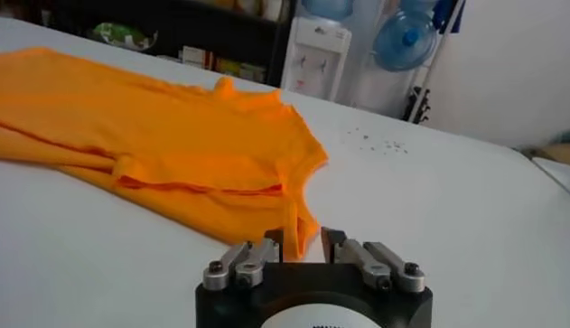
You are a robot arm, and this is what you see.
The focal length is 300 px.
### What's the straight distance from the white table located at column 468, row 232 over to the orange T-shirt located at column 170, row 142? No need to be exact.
approx. 36 centimeters

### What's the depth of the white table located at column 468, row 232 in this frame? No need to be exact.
approx. 32 centimeters

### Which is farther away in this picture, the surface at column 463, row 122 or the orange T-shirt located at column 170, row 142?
the surface at column 463, row 122

